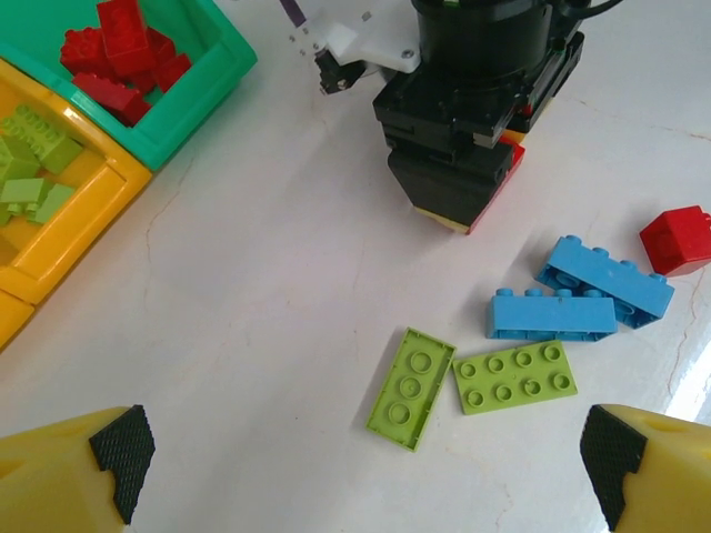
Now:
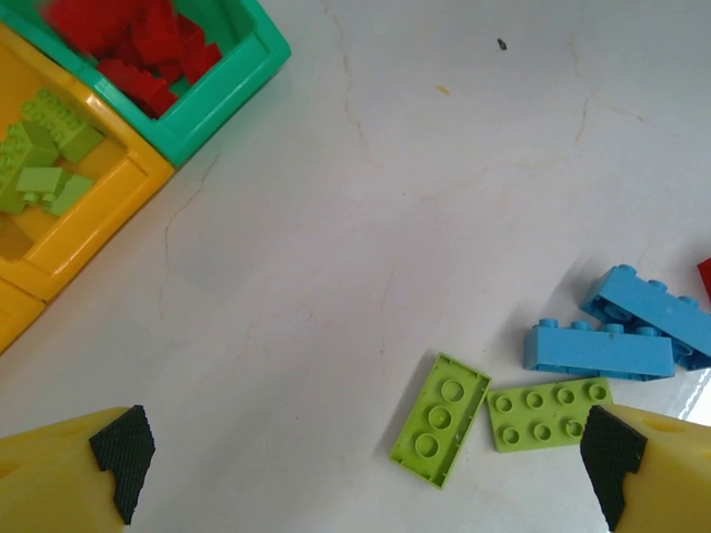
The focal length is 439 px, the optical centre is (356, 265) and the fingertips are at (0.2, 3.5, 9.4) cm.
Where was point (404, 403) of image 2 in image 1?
[377, 377]
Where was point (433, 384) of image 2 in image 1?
[403, 357]
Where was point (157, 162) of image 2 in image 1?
[134, 168]
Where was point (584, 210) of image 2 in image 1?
[536, 189]
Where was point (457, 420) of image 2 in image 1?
[426, 388]
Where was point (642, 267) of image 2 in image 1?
[589, 237]
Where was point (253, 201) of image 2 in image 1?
[229, 200]
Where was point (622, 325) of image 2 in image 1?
[570, 290]
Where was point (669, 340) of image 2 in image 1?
[611, 300]
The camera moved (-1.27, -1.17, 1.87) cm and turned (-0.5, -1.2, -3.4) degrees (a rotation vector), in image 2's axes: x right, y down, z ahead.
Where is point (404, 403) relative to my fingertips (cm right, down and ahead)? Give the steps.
In image 1: (377, 377)
Lens distortion: small
With the camera's turn undone = (377, 377) rotated by (0.5, 1.2, 3.4) degrees = (380, 374)
Parallax in y = 374 - 403 = -29 px
Pixels from centre = 374 - 265 = 109 px
Depth = (focal length * move down - pixels from centre * move ahead) / parallax = (439 * (-1.17) - 109 * 1.87) / (-29) = (-513.63 - 203.83) / (-29) = -717.46 / (-29) = 24.7 cm
Right of the camera = (x - centre x) * depth / focal length = (404 - 356) * 24.7 / 439 = 2.7 cm
Down from the camera = (y - centre y) * depth / focal length = (403 - 265) * 24.7 / 439 = 7.8 cm
Offset = (right, down, depth) - fingertips = (2.7, 7.8, 24.7) - (0.2, 3.5, 9.4) = (2.5, 4.3, 15.3) cm
Between the fingers? no
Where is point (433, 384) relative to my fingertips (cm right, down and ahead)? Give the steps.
In image 1: (403, 357)
Lens distortion: small
With the camera's turn undone = (403, 357) rotated by (0.5, 1.2, 3.4) degrees = (407, 356)
Parallax in y = 356 - 384 = -28 px
Pixels from centre = 356 - 265 = 91 px
Depth = (focal length * move down - pixels from centre * move ahead) / parallax = (439 * (-1.17) - 91 * 1.87) / (-28) = (-513.63 - 170.17) / (-28) = -683.8 / (-28) = 24.4 cm
Right of the camera = (x - centre x) * depth / focal length = (433 - 356) * 24.4 / 439 = 4.3 cm
Down from the camera = (y - centre y) * depth / focal length = (384 - 265) * 24.4 / 439 = 6.6 cm
Offset = (right, down, depth) - fingertips = (4.3, 6.6, 24.4) - (0.2, 3.5, 9.4) = (4.1, 3.1, 15.0) cm
Between the fingers? no
